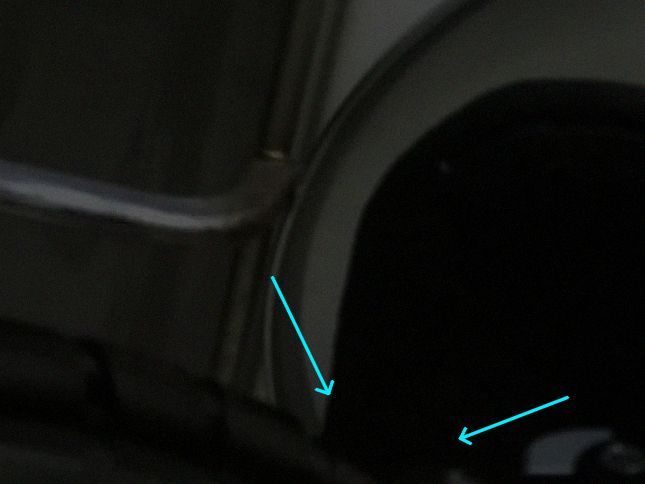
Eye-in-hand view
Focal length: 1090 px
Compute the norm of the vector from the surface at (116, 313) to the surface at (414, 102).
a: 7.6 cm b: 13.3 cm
a
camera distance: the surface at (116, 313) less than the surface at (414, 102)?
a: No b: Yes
a
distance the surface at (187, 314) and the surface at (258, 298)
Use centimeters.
1.8 cm
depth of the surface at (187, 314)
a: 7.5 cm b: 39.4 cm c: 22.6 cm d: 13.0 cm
c
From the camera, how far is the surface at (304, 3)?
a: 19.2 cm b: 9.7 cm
a
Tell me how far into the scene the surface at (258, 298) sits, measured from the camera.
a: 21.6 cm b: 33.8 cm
a
